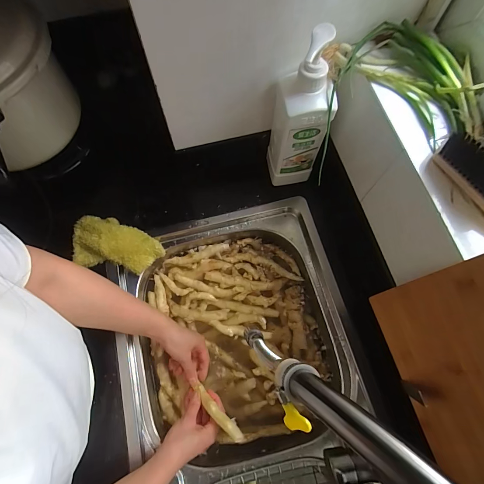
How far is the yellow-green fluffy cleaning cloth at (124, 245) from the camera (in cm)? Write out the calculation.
Opposite edges: (72, 238), (165, 252)
Real size ≈ 17.8 cm
Size in pixels = √((165 − 72)² + (252 − 238)²) = 94 px
Focal length ≈ 290 px
Distance = focal length × real size ÷ size in pixels = 290 × 17.8 ÷ 94 = 54.9 cm
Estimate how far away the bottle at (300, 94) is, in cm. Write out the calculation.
Opposite edges: (318, 24), (294, 184)
Real size ≈ 25.8 cm
Size in pixels = √((318 − 294)² + (184 − 24)²) = 162 px
Distance = focal length × real size ÷ size in pixels = 290 × 25.8 ÷ 162 = 46.2 cm
